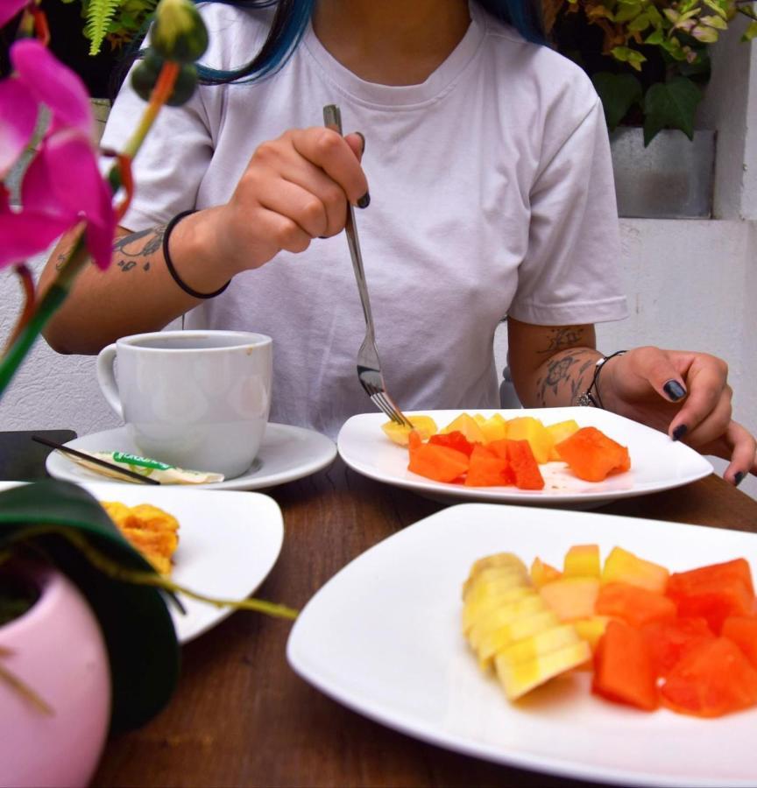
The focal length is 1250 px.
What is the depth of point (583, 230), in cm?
94.9
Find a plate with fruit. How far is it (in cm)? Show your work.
Pixel: (520, 454)
Opposite edges: (336, 444), (710, 465)
Span in pixels = sqrt((710 - 336)^2 + (465 - 444)^2) = 375 px
Real span: about 19.8 cm
Depth = focal length * real span / span in pixels = 1250 * 19.8 / 375 = 66.0 cm
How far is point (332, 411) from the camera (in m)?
0.896
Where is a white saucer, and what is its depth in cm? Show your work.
Pixel: (262, 474)
Opposite edges: (49, 458), (336, 455)
Span in pixels = sqrt((336 - 49)^2 + (458 - 455)^2) = 287 px
Real span: about 15.6 cm
Depth = focal length * real span / span in pixels = 1250 * 15.6 / 287 = 67.9 cm
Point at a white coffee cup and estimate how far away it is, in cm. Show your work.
Pixel: (192, 395)
Opposite edges: (97, 369), (267, 418)
Span in pixels = sqrt((267 - 97)^2 + (418 - 369)^2) = 177 px
Real span: about 9.1 cm
Depth = focal length * real span / span in pixels = 1250 * 9.1 / 177 = 64.3 cm
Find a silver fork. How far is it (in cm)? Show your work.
Pixel: (368, 346)
Opposite edges: (328, 104), (392, 419)
Span in pixels = sqrt((392 - 328)^2 + (419 - 104)^2) = 321 px
Real span: about 19.5 cm
Depth = focal length * real span / span in pixels = 1250 * 19.5 / 321 = 75.9 cm
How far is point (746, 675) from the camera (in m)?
0.453
